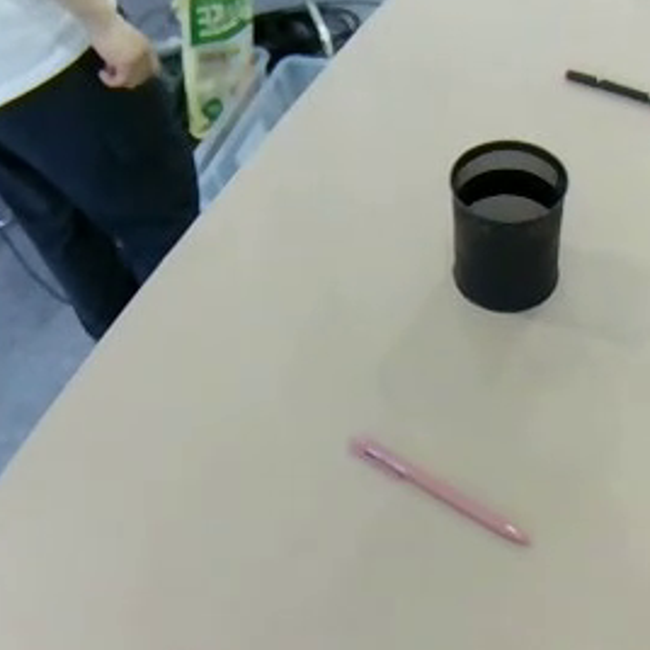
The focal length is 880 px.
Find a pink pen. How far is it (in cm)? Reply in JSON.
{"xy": [362, 447], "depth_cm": 61.0}
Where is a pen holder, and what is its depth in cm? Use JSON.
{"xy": [508, 185], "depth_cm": 62.1}
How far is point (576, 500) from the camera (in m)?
0.571
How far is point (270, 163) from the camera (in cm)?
76.2
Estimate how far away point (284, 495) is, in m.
0.604
